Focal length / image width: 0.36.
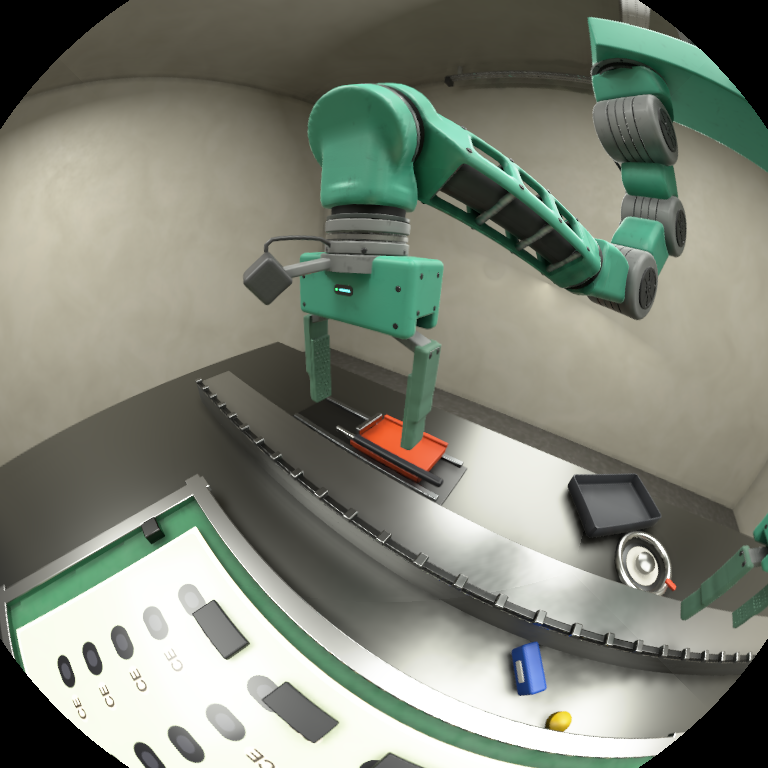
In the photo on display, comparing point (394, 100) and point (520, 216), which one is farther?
point (520, 216)

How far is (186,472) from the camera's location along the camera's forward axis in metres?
0.372

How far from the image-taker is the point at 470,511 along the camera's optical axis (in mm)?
364

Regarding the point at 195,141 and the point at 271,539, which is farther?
the point at 195,141

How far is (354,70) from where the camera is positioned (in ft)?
3.509

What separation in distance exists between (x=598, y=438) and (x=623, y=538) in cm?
170.3

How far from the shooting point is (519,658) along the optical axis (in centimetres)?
15.7

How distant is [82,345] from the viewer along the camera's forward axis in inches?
40.17

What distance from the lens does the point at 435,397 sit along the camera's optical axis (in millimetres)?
2113

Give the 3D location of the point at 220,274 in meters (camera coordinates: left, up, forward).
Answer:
(1.252, 0.839, 1.759)

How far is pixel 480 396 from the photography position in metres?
2.033

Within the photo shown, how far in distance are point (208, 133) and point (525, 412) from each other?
10.286ft

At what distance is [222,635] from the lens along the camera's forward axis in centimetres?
15.0

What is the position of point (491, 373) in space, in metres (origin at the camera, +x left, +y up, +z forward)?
(-0.781, 0.076, 1.914)

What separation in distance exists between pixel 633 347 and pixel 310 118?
1.925 m

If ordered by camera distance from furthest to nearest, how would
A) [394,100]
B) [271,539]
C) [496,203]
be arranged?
[271,539]
[496,203]
[394,100]

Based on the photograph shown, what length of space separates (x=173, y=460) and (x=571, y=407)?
6.781ft

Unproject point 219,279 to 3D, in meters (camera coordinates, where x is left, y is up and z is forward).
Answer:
(1.261, 0.801, 1.768)

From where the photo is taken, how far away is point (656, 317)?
1.054 meters

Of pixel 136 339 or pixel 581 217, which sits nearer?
pixel 581 217

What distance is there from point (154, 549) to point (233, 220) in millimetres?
2218

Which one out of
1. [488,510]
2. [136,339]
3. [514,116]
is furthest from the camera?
[136,339]

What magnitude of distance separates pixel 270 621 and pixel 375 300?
0.312 meters
